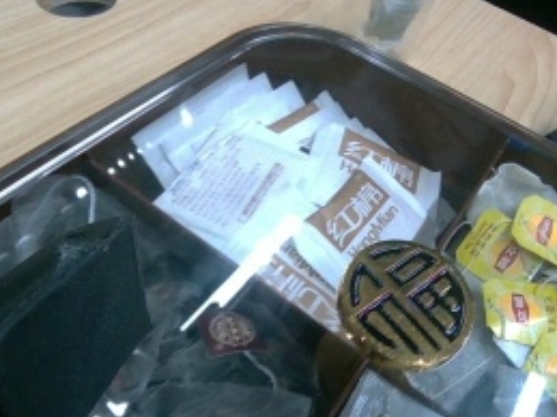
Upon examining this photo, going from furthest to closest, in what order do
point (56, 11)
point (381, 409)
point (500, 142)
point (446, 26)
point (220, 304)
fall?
point (446, 26)
point (56, 11)
point (500, 142)
point (220, 304)
point (381, 409)

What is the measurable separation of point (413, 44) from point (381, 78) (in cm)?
13.5

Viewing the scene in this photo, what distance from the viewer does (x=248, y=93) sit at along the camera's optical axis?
0.227 meters

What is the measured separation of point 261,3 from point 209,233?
233 millimetres

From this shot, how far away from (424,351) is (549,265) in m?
0.111

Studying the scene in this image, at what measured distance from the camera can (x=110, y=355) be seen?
0.266 feet

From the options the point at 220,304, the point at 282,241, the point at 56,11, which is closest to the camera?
the point at 220,304

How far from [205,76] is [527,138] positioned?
142 millimetres

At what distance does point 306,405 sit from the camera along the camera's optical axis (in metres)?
0.116

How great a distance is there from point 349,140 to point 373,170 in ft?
0.066

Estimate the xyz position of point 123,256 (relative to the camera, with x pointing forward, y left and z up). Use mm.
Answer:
(85, 27, -9)

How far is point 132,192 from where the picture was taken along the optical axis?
0.165 meters

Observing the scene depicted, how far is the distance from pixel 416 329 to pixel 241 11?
0.297 meters

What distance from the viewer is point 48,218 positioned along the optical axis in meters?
0.157

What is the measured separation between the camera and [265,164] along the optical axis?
0.203m

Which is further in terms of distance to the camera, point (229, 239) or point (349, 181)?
point (349, 181)

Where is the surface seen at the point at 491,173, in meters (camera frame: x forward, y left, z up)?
(0.189, -0.090, 0.015)

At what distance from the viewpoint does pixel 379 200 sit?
0.200 meters

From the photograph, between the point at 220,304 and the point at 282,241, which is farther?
the point at 282,241

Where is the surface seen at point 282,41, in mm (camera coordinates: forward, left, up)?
(225, -3, 79)

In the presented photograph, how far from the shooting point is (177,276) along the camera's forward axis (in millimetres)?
158

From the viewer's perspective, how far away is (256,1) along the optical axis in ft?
1.146

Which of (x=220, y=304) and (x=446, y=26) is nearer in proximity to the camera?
(x=220, y=304)
